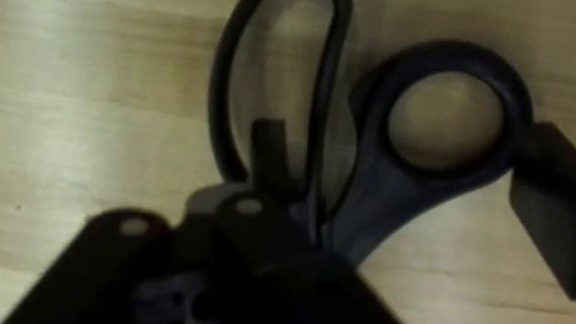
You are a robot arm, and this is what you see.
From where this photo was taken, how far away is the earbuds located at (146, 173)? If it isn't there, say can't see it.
can't see it
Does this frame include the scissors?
Yes
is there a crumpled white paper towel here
No
